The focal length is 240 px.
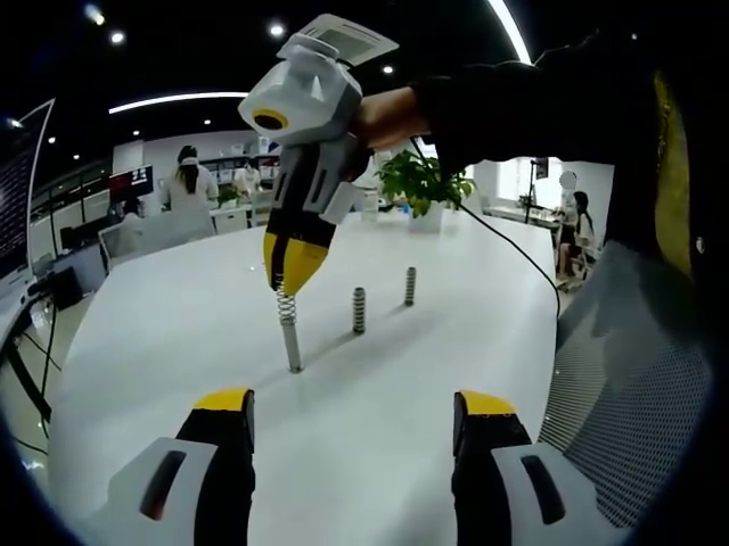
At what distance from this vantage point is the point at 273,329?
0.30 m

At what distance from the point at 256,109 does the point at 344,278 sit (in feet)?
1.19

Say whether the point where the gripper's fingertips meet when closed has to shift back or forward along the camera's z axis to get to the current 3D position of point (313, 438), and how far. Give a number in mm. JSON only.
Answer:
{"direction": "forward", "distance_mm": 43}

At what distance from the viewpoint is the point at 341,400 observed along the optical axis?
0.646 feet

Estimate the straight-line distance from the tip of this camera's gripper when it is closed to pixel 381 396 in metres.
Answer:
0.10

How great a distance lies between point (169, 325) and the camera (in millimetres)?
285

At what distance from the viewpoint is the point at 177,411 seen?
0.16m

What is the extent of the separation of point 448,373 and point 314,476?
161mm

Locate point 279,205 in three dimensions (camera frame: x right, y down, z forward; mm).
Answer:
(-68, -66, 191)

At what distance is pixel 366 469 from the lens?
0.13 meters

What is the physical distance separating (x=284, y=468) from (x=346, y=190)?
20.6cm

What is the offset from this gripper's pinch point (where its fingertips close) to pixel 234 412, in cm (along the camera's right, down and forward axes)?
(-5.1, -1.0, -4.3)

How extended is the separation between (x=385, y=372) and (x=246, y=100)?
0.27 metres

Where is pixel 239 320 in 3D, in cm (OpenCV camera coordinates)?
(-17.2, 5.4, 31.6)

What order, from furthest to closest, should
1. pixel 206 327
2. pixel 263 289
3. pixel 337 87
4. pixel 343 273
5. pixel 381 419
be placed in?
1. pixel 343 273
2. pixel 263 289
3. pixel 206 327
4. pixel 381 419
5. pixel 337 87

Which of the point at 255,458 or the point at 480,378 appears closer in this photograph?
the point at 255,458

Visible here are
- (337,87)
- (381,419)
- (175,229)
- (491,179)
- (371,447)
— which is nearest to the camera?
(337,87)

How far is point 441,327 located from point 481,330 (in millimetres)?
57

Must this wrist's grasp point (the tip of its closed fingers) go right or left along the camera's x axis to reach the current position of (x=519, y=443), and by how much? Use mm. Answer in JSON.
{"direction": "right", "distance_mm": 51}

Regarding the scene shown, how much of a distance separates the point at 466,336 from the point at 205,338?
343mm

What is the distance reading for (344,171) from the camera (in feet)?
0.51

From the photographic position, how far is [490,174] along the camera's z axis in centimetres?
426.4

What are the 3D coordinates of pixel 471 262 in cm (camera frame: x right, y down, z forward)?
(28.5, -5.3, 56.7)

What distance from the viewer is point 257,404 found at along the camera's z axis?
0.606 ft

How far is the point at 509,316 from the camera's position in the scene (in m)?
0.32

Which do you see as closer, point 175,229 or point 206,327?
point 206,327

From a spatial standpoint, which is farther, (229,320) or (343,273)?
(343,273)
